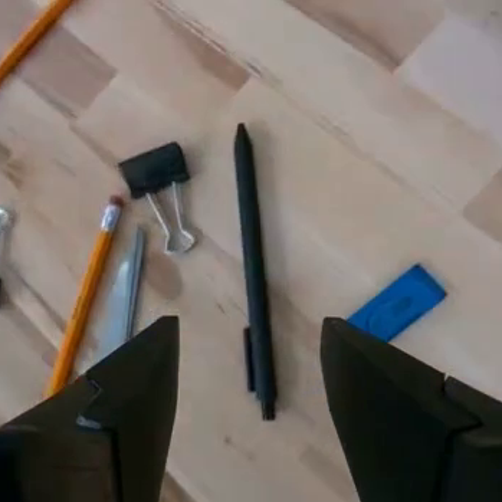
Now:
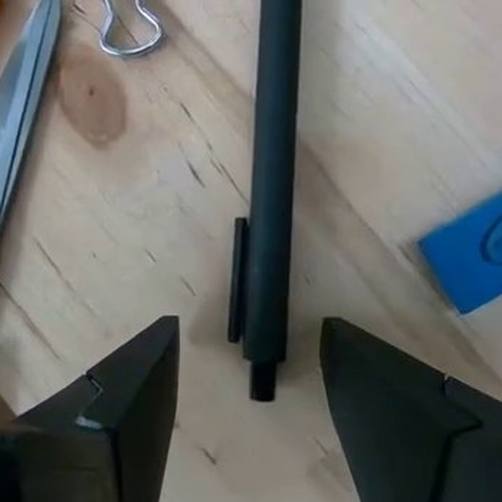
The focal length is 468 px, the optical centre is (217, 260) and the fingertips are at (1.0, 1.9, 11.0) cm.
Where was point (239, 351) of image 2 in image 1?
[254, 396]
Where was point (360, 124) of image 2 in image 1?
[299, 272]
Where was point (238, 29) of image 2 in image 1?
[232, 233]
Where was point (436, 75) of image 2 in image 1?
[333, 242]
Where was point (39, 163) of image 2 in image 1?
[141, 311]
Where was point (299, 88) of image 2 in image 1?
[266, 258]
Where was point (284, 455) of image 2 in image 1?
[285, 449]
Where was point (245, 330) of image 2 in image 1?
[255, 382]
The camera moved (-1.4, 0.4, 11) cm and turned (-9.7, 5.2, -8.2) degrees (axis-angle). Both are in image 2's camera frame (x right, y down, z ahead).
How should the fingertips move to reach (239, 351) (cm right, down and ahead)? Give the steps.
In image 1: (254, 396)
Lens distortion: small
Corrected for the turn = (254, 396) rotated by (9.7, -5.2, 8.2) degrees = (197, 314)
Parallax in x = 197 - 239 = -42 px
Pixels from centre = 197 - 217 = -20 px
Depth = (focal length * move right - pixels from centre * move ahead) / parallax = (468 * (-1.4) - (-20) * 11) / (-42) = (-655.2 - (-220)) / (-42) = -435.2 / (-42) = 10.4 cm
Right of the camera = (x - centre x) * depth / focal length = (239 - 217) * 10.4 / 468 = 0.5 cm
Down from the camera = (y - centre y) * depth / focal length = (351 - 260) * 10.4 / 468 = 2.0 cm
From the fingertips = (right, down, depth) - fingertips = (0.5, 2.0, 10.4) - (1.0, 1.9, 11.0) = (-0.5, 0.1, -0.6) cm
Would closing now pinch that exact spot? yes
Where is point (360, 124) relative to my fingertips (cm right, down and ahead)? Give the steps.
In image 1: (299, 272)
Lens distortion: small
Corrected for the turn = (299, 272) rotated by (9.7, -5.2, 8.2) degrees = (259, 201)
Parallax in x = 259 - 360 = -101 px
Pixels from centre = 259 - 217 = 42 px
Depth = (focal length * move right - pixels from centre * move ahead) / parallax = (468 * (-1.4) - 42 * 11) / (-101) = (-655.2 - 462) / (-101) = -1117.2 / (-101) = 11.1 cm
Right of the camera = (x - centre x) * depth / focal length = (360 - 217) * 11.1 / 468 = 3.4 cm
Down from the camera = (y - centre y) * depth / focal length = (124 - 260) * 11.1 / 468 = -3.2 cm
From the fingertips = (right, down, depth) - fingertips = (3.4, -3.2, 11.1) - (1.0, 1.9, 11.0) = (2.4, -5.1, 0.1) cm
Would closing now pinch that exact spot? no
